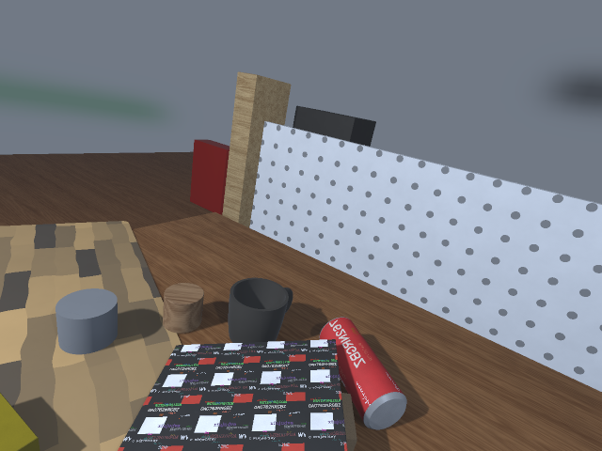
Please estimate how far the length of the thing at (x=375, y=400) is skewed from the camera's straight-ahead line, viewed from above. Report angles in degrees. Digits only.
23
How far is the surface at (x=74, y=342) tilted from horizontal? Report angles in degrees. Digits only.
90
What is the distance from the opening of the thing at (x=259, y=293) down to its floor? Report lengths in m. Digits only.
0.06
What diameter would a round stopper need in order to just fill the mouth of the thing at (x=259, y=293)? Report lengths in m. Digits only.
0.07
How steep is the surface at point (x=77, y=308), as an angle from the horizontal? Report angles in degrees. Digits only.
0
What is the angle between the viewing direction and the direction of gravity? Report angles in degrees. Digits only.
70
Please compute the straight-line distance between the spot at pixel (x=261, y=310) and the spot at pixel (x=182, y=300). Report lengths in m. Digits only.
0.11
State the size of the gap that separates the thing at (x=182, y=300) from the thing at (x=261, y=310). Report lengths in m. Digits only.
0.04
